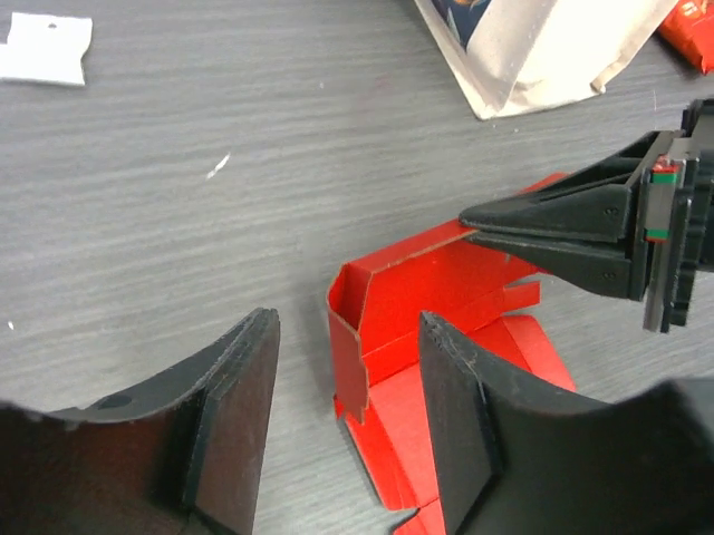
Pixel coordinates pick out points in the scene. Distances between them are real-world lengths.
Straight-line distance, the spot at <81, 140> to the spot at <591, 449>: thirty-five centimetres.
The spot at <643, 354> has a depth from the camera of thirty-three centimetres.
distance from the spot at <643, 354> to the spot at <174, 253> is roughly thirty-five centimetres
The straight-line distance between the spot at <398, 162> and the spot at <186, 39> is nineteen centimetres.
